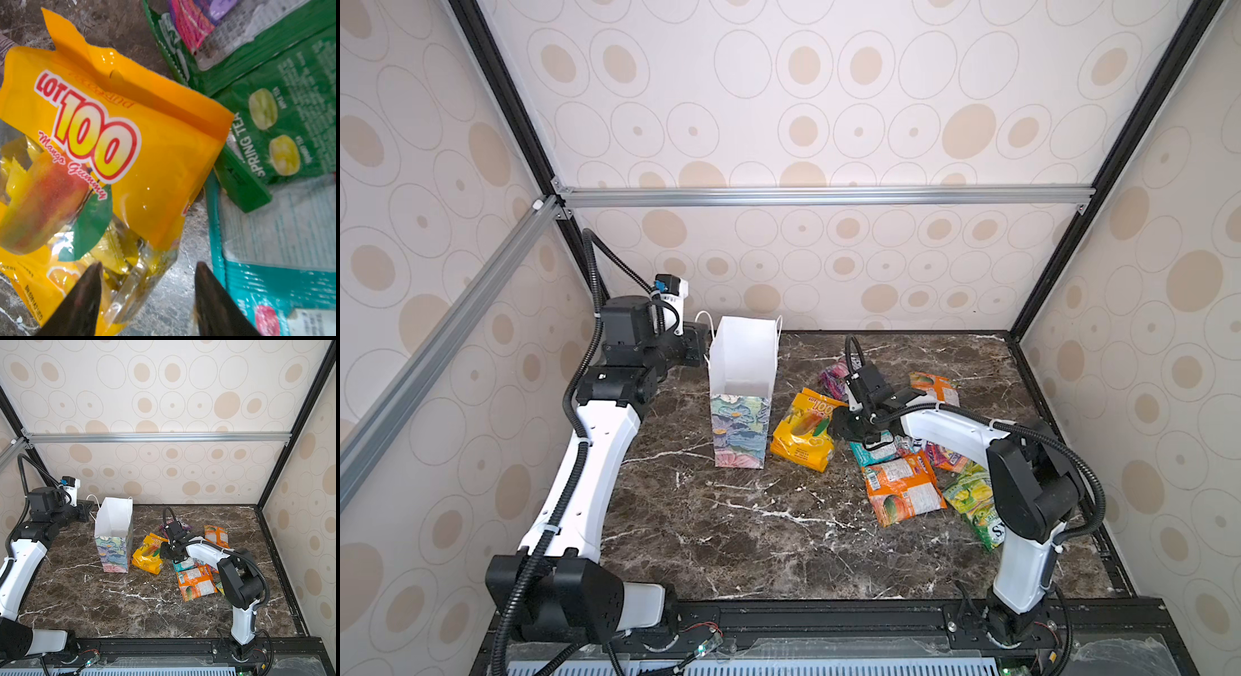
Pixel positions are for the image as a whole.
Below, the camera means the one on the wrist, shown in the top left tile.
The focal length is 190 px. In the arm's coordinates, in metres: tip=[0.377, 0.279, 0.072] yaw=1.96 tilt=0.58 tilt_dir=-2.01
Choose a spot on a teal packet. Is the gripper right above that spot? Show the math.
Teal packet: pixel (300, 262)
Where the gripper would land: (145, 274)
Gap right in the picture ≈ 0.071 m
Gap up in the picture ≈ 0.007 m
Picture right, in the arm's axes = (cos(yaw), sin(yaw)) = (cos(1.96), sin(1.96)) = (-0.379, 0.925)
Picture up, in the arm's axes = (-sin(yaw), cos(yaw)) = (-0.925, -0.379)
Move = gap right × picture right + gap up × picture up = 0.071 × (-0.379, 0.925) + 0.007 × (-0.925, -0.379) = (-0.033, 0.063) m
New position = tip + move = (0.377, 0.279) + (-0.033, 0.063) = (0.344, 0.342) m
Length of the move = √((-0.033)² + 0.063²) = 0.071 m
Lined up (within 0.02 m)? 0.071 ≥ 0.02, so no
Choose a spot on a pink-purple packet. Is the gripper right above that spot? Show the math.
Pink-purple packet: pixel (193, 26)
Where the gripper would land: (145, 274)
Gap right in the picture ≈ 0.021 m
Gap up in the picture ≈ 0.117 m
Picture right, in the arm's axes = (cos(yaw), sin(yaw)) = (cos(1.96), sin(1.96)) = (-0.379, 0.925)
Picture up, in the arm's axes = (-sin(yaw), cos(yaw)) = (-0.925, -0.379)
Move = gap right × picture right + gap up × picture up = 0.021 × (-0.379, 0.925) + 0.117 × (-0.925, -0.379) = (-0.116, -0.025) m
New position = tip + move = (0.377, 0.279) + (-0.116, -0.025) = (0.261, 0.254) m
Length of the move = √((-0.116)² + (-0.025)²) = 0.119 m
Lined up (within 0.02 m)? 0.119 ≥ 0.02, so no
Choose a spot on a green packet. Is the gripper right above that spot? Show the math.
Green packet: pixel (330, 101)
Where the gripper would land: (145, 274)
Gap right in the picture ≈ 0.078 m
Gap up in the picture ≈ 0.077 m
Picture right, in the arm's axes = (cos(yaw), sin(yaw)) = (cos(1.96), sin(1.96)) = (-0.379, 0.925)
Picture up, in the arm's axes = (-sin(yaw), cos(yaw)) = (-0.925, -0.379)
Move = gap right × picture right + gap up × picture up = 0.078 × (-0.379, 0.925) + 0.077 × (-0.925, -0.379) = (-0.101, 0.043) m
New position = tip + move = (0.377, 0.279) + (-0.101, 0.043) = (0.276, 0.322) m
Length of the move = √((-0.101)² + 0.043²) = 0.110 m
Lined up (within 0.02 m)? 0.110 ≥ 0.02, so no
